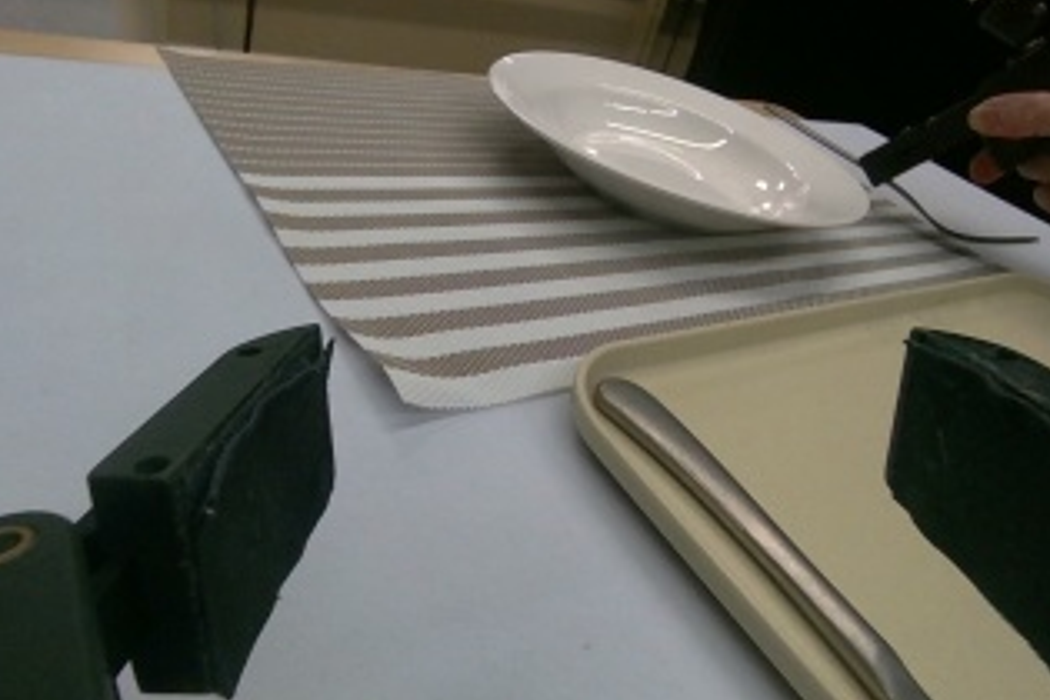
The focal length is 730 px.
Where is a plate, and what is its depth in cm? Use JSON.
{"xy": [681, 138], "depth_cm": 45.7}
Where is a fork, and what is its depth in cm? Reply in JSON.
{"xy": [915, 208], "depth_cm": 53.4}
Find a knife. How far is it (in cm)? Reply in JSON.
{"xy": [765, 558], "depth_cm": 18.8}
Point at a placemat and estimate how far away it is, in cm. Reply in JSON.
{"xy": [498, 241], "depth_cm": 30.5}
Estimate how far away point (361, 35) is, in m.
1.495
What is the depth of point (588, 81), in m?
0.441
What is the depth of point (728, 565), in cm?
17.5
